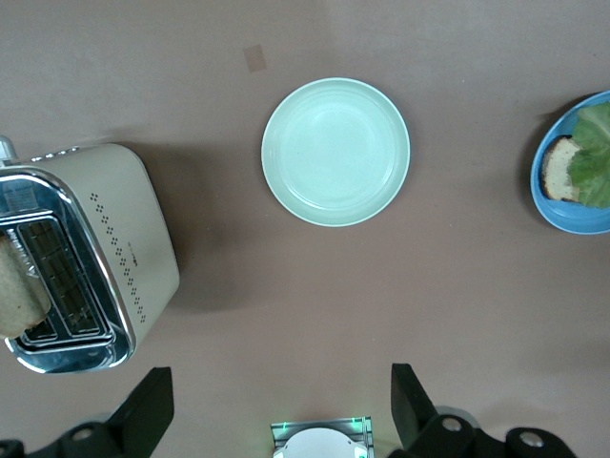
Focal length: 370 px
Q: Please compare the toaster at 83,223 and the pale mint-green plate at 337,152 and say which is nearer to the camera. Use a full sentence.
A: In the comparison between the toaster at 83,223 and the pale mint-green plate at 337,152, the closer to the camera is the toaster.
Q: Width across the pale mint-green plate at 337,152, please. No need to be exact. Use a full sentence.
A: Measured across, the pale mint-green plate at 337,152 comes to 20 centimetres.
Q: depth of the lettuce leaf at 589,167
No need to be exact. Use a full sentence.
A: From where the picture was taken, the lettuce leaf at 589,167 is about 49 centimetres away.
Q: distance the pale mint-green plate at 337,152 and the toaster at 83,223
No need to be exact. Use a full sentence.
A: The 3D distance between the pale mint-green plate at 337,152 and the toaster at 83,223 comes to 32 centimetres.
